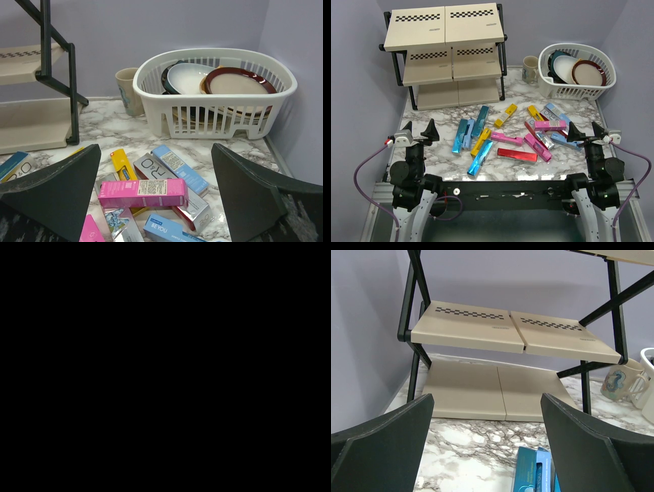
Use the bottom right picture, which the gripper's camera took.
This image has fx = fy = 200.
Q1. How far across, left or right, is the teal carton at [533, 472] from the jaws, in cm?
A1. 8.3 centimeters right.

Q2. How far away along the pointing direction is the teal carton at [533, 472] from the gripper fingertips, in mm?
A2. 17 millimeters.

